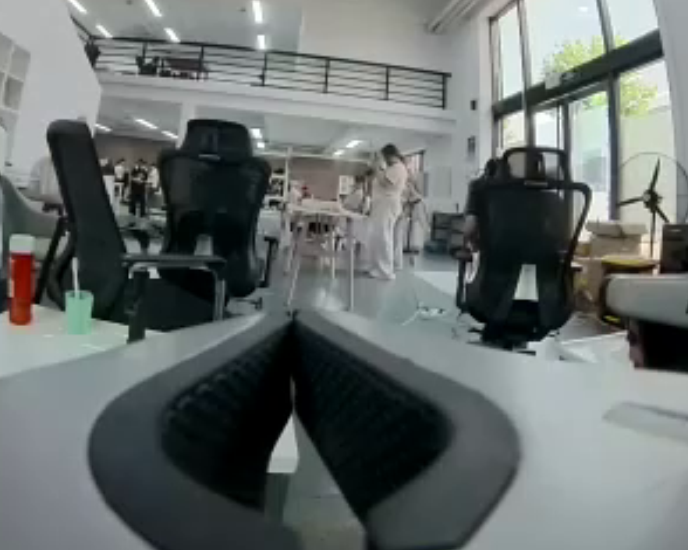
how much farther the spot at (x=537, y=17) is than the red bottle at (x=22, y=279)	3.78 metres.
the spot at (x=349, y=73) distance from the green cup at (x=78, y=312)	6.78 metres.
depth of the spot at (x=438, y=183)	6.85 metres.
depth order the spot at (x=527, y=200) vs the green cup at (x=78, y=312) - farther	The spot at (x=527, y=200).
